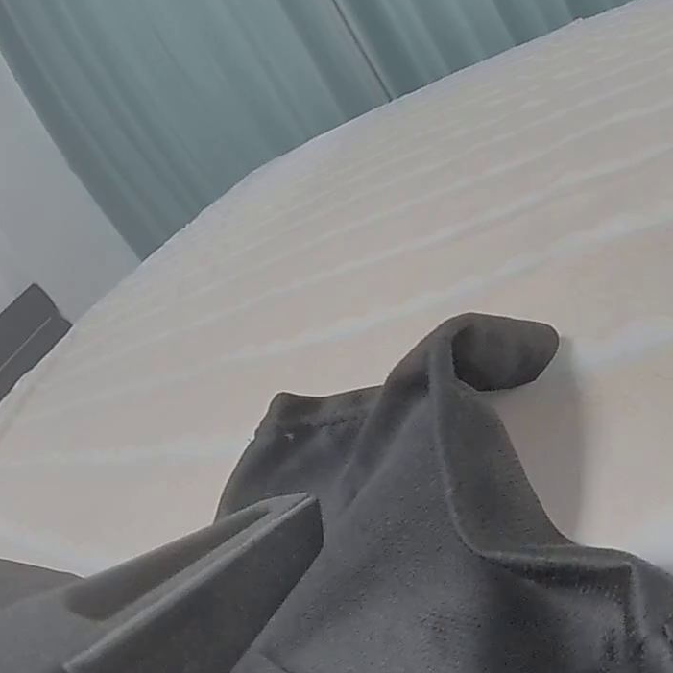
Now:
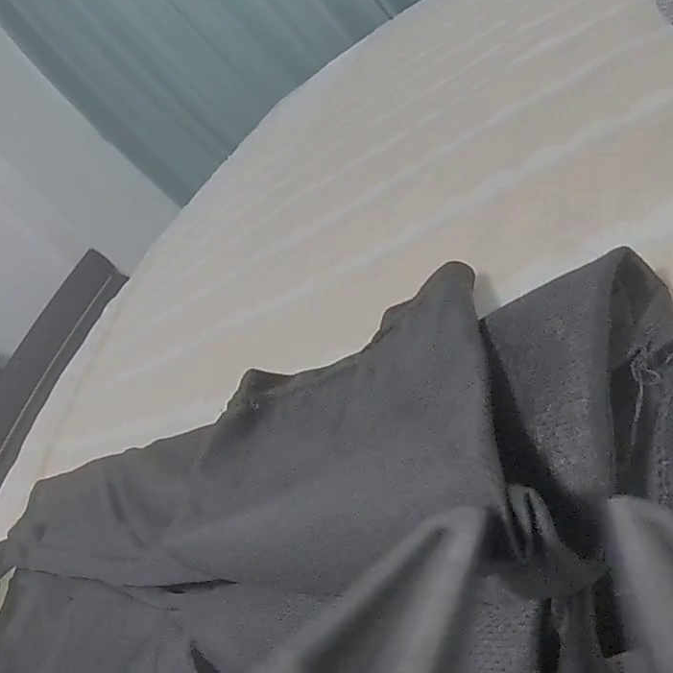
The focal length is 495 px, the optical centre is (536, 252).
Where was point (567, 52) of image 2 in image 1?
[667, 257]
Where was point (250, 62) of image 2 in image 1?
[233, 121]
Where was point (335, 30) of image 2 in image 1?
[329, 104]
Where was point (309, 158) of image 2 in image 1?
[259, 286]
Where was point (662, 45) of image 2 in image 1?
out of view
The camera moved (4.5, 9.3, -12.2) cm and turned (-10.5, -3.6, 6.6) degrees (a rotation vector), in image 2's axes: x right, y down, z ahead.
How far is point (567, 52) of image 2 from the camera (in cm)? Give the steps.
Match in image 1: (667, 257)
Lens distortion: too large to triangulate
Depth by eye: about 32.1 cm
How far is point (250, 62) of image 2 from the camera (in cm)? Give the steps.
Match in image 1: (233, 121)
Lens distortion: too large to triangulate
Depth by eye: about 161.4 cm
